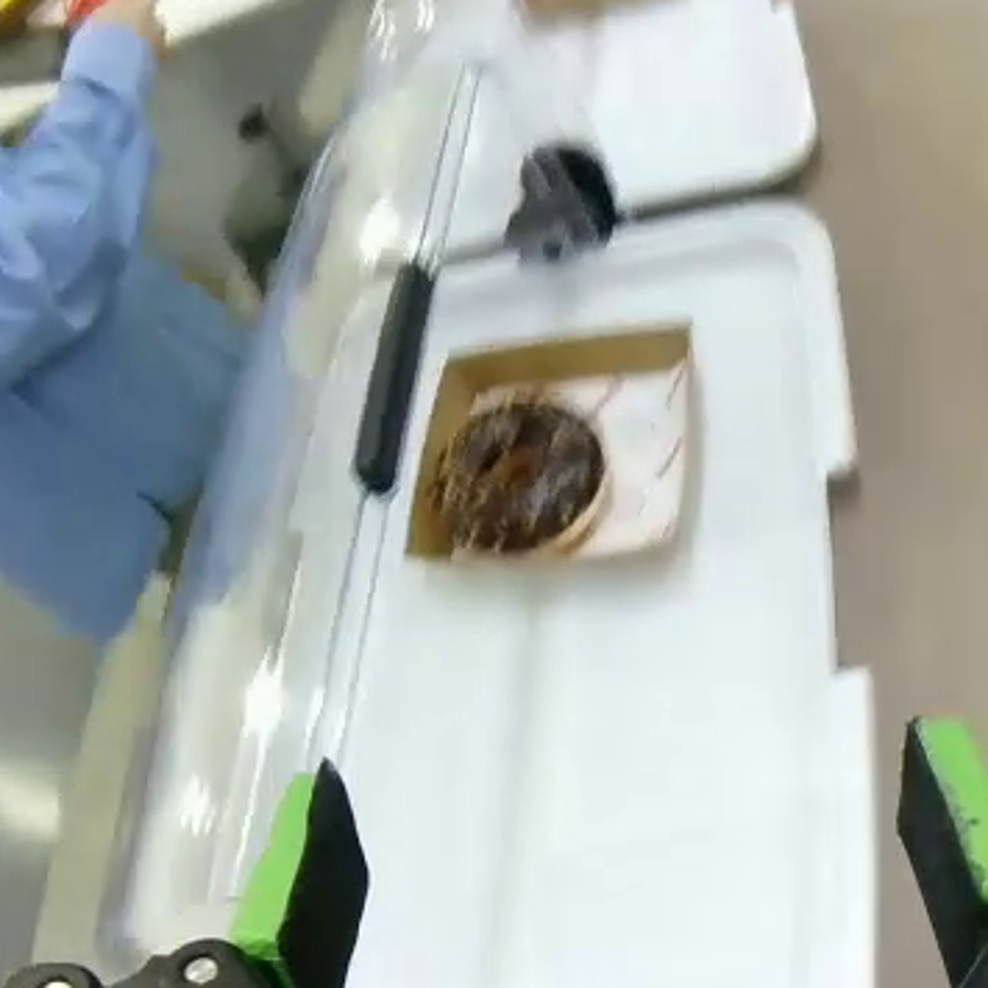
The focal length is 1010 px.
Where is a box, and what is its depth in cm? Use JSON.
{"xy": [627, 382], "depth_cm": 54.5}
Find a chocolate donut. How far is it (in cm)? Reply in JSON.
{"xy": [521, 471], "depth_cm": 50.8}
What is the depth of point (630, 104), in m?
0.680
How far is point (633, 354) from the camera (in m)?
0.540
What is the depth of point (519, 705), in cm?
46.5
